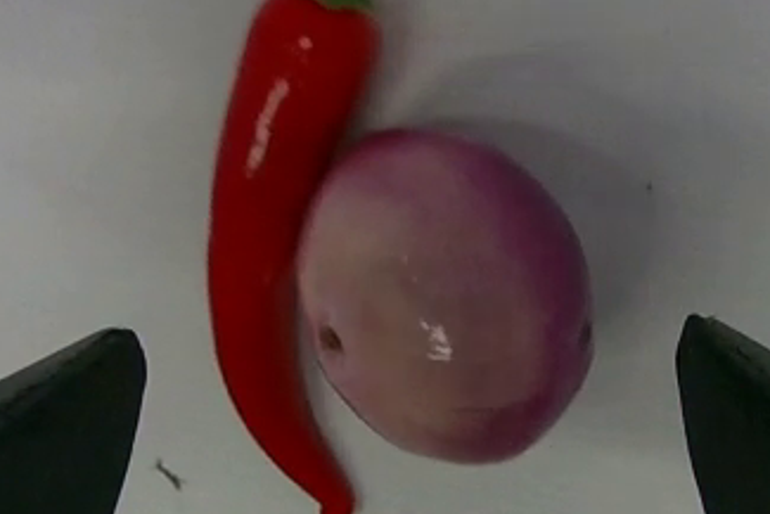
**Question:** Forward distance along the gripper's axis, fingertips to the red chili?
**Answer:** 94 mm.

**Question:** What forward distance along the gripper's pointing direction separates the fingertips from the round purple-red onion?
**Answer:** 32 mm.

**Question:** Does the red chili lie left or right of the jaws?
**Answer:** Left.

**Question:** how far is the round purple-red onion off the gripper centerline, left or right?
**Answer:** 6 mm to the right.

